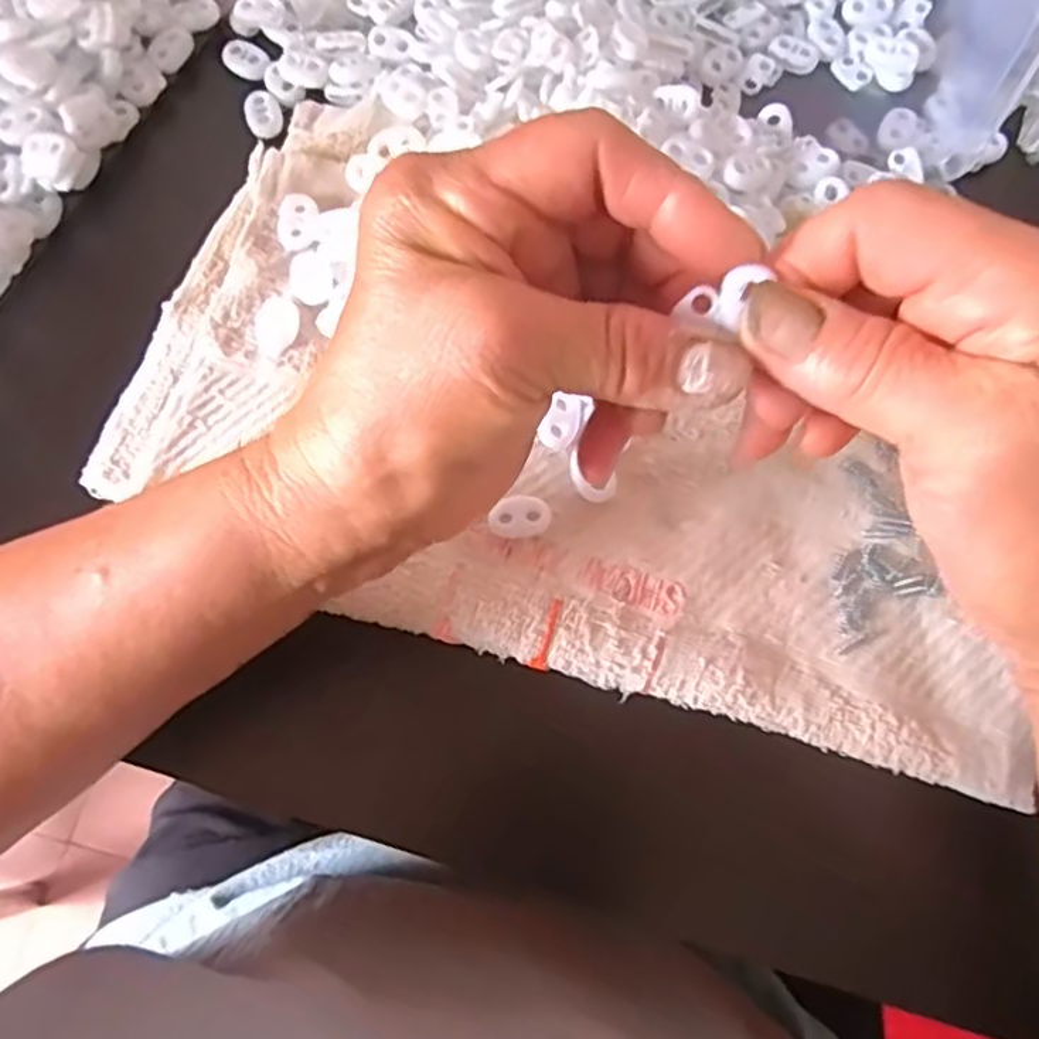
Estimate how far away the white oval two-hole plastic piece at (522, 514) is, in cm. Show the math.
Edge pixels: (487, 517), (551, 517)
True span ≈ 2.3 cm
Span in pixels = 551 − 487 = 64 px
Focal length ≈ 810 px
Depth = focal length × true span ÷ span in pixels = 810 × 2.3 ÷ 64 = 29.1 cm
